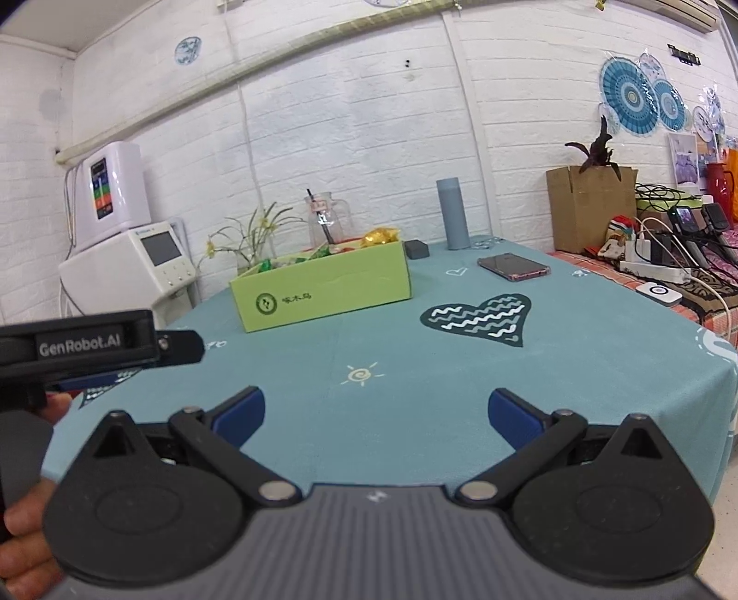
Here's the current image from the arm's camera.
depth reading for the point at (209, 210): 38.1 inches.
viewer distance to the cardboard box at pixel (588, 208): 32.1 inches.
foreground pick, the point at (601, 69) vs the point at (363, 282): The point at (363, 282).
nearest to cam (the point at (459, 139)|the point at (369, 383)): The point at (369, 383).
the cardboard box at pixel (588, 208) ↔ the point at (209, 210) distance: 45.5 inches.
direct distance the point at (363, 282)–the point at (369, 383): 8.9 inches.
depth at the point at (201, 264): 40.1 inches.
